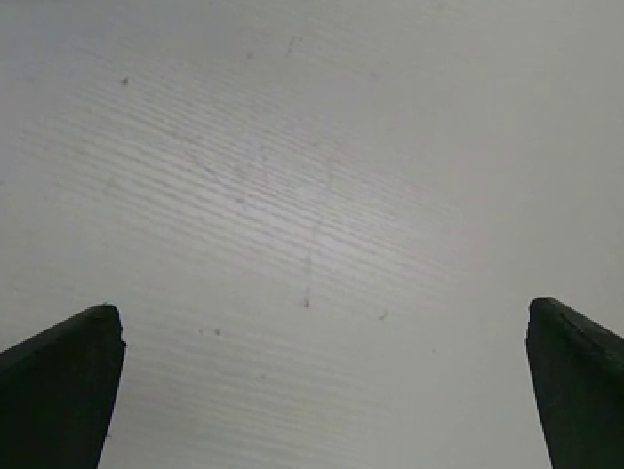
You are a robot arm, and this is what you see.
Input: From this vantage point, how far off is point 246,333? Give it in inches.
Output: 12.2in.
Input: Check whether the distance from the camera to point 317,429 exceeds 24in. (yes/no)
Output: no
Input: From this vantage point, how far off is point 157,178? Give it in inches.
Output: Around 11.9in.
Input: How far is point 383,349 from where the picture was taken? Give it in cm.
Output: It's 32.7cm away.
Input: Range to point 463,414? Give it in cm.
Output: About 33.8cm.
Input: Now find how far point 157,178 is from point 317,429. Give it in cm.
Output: Looks like 13.1cm.
